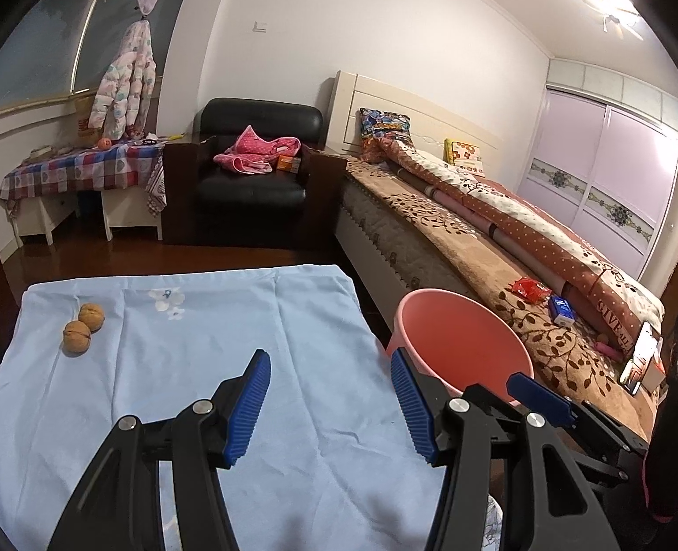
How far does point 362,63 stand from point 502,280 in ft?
5.929

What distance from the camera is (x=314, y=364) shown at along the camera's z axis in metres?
0.283

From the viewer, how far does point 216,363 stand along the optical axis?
0.249 m

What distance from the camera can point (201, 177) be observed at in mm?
1131

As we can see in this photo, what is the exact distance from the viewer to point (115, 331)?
0.229m

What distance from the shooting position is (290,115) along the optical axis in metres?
1.504

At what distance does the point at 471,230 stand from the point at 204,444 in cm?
93.3

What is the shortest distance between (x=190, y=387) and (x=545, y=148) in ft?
11.044

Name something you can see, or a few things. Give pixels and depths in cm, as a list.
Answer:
- light blue cloth [229,340]: 27.9 cm

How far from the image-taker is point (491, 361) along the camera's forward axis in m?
0.382

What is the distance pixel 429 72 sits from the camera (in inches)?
63.19

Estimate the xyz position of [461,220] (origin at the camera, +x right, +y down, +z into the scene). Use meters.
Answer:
(0.444, -0.202, 0.902)

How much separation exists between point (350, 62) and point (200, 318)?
1987 millimetres

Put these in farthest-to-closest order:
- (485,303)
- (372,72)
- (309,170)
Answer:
1. (372,72)
2. (309,170)
3. (485,303)

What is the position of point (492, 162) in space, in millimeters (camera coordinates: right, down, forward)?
(1454, -1080, 2124)

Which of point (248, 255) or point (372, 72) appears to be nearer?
point (248, 255)

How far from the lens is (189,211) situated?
1156 mm

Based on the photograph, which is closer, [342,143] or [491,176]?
[342,143]
